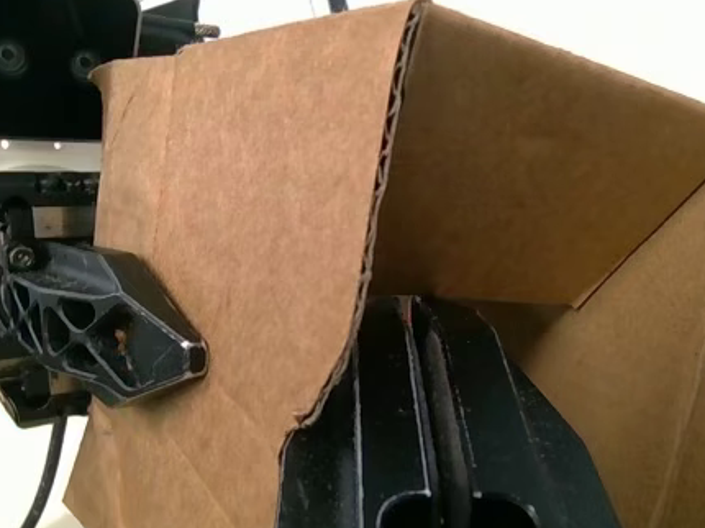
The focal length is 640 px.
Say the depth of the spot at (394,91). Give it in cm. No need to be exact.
6 cm.
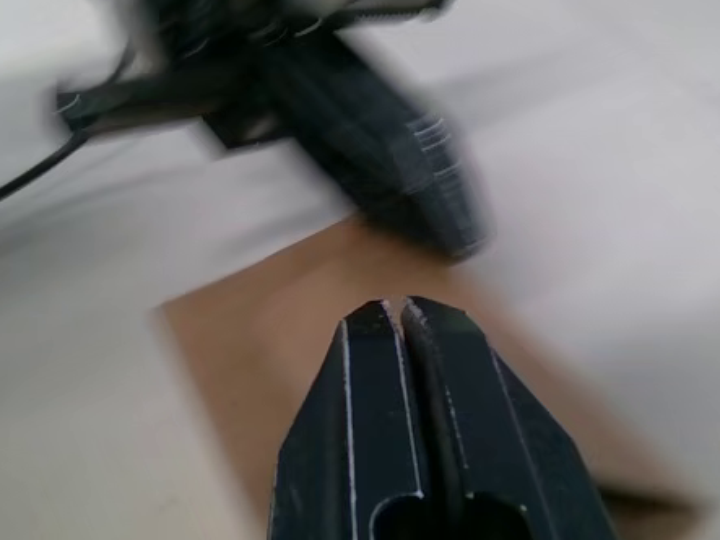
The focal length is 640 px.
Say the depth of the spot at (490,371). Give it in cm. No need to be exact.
7 cm.
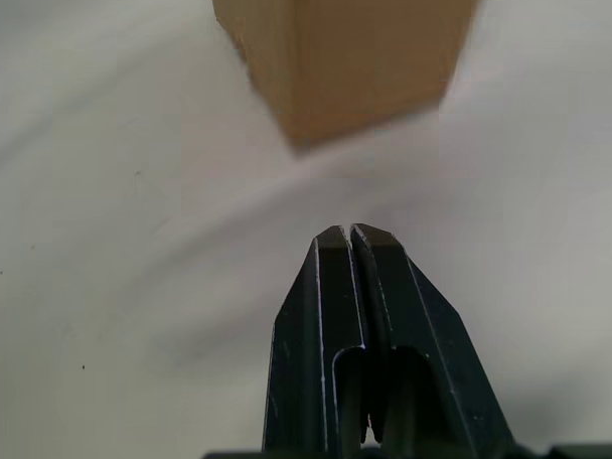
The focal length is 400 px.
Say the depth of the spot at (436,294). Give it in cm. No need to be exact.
7 cm.
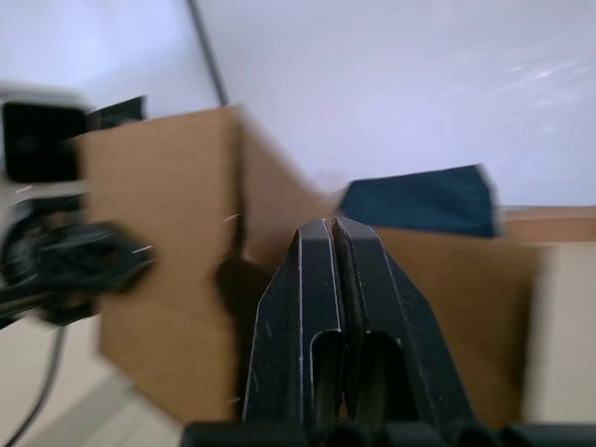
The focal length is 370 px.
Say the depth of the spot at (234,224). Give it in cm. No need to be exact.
9 cm.
